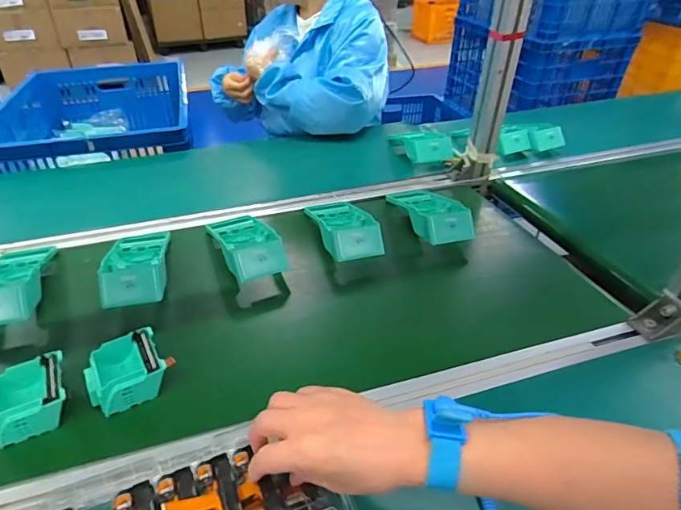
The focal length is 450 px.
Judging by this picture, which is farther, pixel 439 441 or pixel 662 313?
pixel 662 313

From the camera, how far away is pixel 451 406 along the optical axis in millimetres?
331

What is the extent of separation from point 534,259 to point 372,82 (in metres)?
0.575

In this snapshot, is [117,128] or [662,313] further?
[117,128]

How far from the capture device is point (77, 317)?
1.960 feet

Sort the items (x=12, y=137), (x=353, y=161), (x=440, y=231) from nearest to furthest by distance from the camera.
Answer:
(x=440, y=231), (x=353, y=161), (x=12, y=137)

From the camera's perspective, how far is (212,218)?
796 mm

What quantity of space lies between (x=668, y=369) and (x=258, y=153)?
95.4cm

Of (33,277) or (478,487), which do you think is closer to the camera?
(478,487)

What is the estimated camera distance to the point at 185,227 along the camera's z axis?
0.780m

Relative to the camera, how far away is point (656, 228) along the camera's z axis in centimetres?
73.2

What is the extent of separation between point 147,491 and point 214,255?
1.322 feet

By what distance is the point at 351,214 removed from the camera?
0.801 m

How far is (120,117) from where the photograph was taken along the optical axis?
62.25 inches

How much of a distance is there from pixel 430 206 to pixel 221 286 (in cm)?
41.0

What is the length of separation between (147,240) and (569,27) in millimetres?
2165

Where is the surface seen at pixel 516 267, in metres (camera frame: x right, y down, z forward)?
(0.306, 0.022, 0.818)

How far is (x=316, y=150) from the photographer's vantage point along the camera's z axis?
1.151 metres

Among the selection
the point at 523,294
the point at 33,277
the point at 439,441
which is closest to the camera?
the point at 439,441

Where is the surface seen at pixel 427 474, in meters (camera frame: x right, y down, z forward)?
(0.060, 0.154, 0.322)

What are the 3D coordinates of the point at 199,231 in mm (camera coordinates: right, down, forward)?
(-247, -42, 774)

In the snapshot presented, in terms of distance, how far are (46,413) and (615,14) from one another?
8.614 ft

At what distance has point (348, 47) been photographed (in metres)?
1.093
